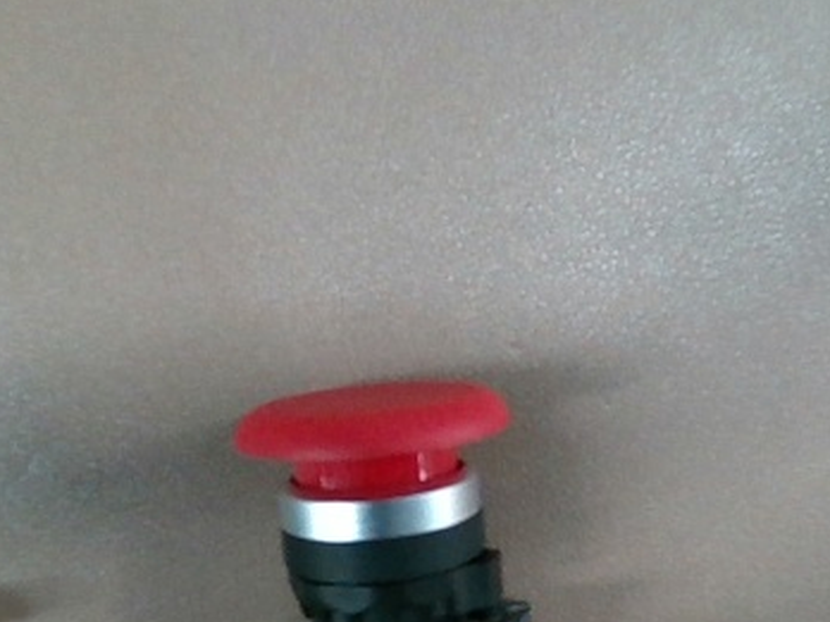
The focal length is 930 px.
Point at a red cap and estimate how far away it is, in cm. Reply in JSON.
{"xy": [368, 442], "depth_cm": 12.2}
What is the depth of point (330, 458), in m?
0.124
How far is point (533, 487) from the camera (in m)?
0.153
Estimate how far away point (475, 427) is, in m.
0.127
